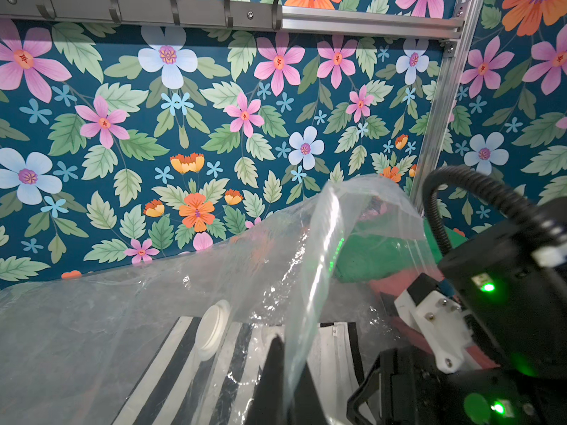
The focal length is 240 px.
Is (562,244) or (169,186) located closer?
(562,244)

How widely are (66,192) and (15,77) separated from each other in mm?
165

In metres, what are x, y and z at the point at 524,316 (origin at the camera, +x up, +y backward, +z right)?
(-0.041, -0.097, 0.102)

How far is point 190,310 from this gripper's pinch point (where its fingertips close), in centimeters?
33.3

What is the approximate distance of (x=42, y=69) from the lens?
0.353m

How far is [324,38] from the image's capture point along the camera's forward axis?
43.8cm

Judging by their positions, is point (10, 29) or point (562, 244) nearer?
point (562, 244)

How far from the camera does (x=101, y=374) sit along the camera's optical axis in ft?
0.975

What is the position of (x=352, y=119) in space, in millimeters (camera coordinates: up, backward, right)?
(191, -516, 150)

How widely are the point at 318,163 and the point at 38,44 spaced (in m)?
0.480

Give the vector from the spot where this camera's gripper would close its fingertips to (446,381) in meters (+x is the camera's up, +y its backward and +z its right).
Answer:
(-0.050, -0.053, 0.102)

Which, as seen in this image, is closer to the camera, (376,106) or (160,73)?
(160,73)

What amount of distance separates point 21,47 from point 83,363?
411 mm

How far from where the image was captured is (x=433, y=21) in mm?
447

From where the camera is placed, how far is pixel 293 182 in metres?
0.538

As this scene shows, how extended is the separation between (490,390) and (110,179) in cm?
54.1

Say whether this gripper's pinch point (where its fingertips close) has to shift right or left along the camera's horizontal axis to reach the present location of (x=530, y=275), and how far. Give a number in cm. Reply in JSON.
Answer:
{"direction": "right", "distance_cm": 9.8}

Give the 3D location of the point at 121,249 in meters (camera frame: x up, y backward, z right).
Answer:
(-0.069, -0.483, -0.323)

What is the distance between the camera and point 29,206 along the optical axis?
411 millimetres

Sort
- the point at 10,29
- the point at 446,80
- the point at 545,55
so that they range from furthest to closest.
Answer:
the point at 446,80
the point at 545,55
the point at 10,29

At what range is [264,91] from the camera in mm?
450

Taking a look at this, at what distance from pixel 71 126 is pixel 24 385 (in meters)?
0.339

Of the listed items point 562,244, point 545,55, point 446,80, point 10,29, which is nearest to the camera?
point 562,244

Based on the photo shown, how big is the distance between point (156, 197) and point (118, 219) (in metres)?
0.080

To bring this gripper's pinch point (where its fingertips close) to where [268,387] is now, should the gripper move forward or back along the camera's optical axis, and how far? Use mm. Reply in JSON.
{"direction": "back", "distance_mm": 26}

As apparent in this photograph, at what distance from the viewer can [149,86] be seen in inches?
15.69

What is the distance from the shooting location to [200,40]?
0.392 metres
